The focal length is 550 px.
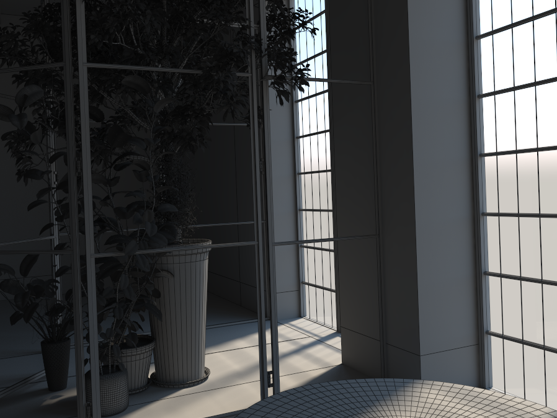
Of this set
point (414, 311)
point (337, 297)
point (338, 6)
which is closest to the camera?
point (414, 311)

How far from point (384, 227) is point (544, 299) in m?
1.14

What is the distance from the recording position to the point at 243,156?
6919 mm

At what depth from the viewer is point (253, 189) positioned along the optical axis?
144 inches

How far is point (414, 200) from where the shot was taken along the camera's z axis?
3775 mm

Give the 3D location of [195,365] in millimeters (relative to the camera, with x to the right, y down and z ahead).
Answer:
(-646, 1221, 4300)

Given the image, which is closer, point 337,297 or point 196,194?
point 337,297

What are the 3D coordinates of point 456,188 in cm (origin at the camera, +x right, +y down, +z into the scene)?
(126, -14, 393)

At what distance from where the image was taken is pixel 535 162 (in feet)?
11.7

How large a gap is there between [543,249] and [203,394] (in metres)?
2.55

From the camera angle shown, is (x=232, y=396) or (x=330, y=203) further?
(x=330, y=203)

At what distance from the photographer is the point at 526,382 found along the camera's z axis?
3.72m

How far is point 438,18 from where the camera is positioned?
385cm

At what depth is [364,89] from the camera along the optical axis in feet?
13.8

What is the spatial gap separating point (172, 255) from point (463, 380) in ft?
7.53

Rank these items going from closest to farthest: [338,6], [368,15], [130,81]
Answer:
[130,81], [368,15], [338,6]

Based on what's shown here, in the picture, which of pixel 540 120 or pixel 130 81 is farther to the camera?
pixel 540 120

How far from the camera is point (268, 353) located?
5036mm

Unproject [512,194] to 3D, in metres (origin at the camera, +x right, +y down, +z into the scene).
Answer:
(1.57, -0.10, 3.74)

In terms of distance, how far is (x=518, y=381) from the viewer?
12.4 ft

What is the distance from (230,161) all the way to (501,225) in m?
4.18

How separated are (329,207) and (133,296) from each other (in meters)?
2.69

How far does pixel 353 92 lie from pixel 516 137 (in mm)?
1268
